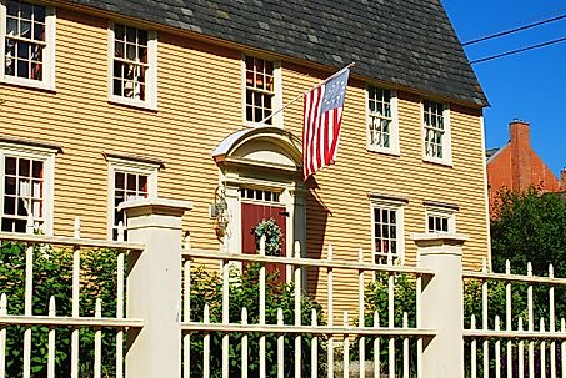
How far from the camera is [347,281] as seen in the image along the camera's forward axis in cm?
2292

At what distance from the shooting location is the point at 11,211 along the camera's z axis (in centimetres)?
1828

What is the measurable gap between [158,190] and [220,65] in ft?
9.20

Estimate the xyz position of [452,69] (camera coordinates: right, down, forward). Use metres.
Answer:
(3.88, -2.74, 27.35)

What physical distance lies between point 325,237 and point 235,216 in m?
2.41

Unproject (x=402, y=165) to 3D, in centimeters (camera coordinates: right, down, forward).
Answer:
(253, -50, 2538)

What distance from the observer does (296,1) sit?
24134 millimetres

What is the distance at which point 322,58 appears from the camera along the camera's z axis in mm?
23613

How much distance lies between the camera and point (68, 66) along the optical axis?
751 inches

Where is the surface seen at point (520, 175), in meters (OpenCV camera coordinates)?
(10.90, -0.64, 55.31)

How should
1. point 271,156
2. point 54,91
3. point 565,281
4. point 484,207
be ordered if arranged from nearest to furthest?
point 565,281
point 54,91
point 271,156
point 484,207

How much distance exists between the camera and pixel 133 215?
7.37m

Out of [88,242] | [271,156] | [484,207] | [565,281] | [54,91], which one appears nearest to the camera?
[88,242]

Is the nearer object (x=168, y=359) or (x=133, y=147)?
(x=168, y=359)

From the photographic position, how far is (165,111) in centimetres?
2064

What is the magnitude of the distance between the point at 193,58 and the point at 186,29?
63 cm

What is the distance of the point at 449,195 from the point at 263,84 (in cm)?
597

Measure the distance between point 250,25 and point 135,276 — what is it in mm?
15506

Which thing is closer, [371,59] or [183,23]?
[183,23]

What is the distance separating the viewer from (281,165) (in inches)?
877

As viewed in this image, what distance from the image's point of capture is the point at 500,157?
185ft

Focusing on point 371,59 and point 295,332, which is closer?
point 295,332

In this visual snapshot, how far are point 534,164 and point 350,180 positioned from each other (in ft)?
114
